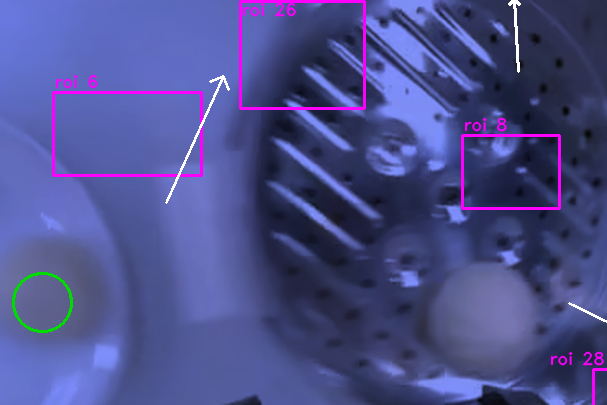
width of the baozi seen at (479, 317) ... 7.4 centimeters
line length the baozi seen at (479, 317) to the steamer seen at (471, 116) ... 13.6 centimeters
